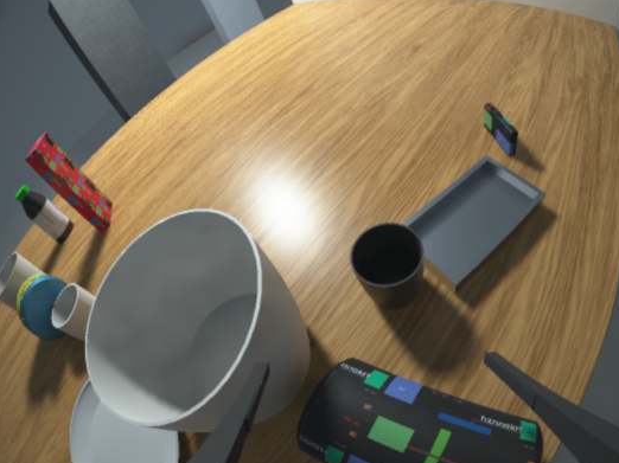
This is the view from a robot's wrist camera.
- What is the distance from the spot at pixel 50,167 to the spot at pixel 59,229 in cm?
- 18.6 centimeters
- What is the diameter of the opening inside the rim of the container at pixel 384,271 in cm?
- 4.6 centimeters
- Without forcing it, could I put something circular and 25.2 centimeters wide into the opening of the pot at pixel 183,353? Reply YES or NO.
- NO
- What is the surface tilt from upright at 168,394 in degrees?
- 9 deg
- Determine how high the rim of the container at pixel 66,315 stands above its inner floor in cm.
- 3.6 centimeters
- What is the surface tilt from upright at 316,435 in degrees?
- 60 deg
